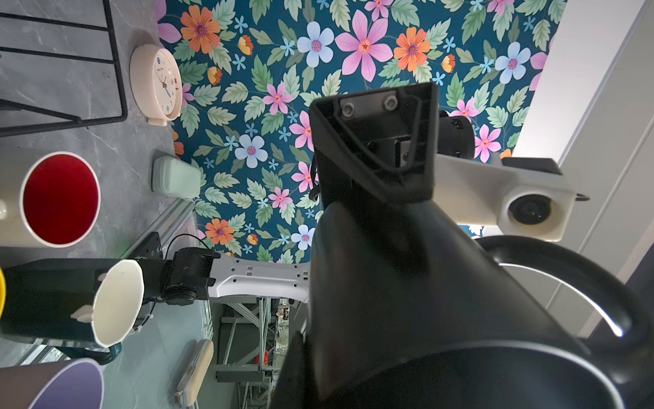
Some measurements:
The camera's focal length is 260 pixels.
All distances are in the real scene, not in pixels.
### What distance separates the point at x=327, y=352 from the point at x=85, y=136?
45.5 cm

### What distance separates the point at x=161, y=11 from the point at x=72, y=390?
67.1 cm

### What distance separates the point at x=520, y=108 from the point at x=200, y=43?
85.0 cm

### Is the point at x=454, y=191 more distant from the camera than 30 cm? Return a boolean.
false

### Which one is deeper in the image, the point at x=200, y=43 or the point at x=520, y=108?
the point at x=520, y=108

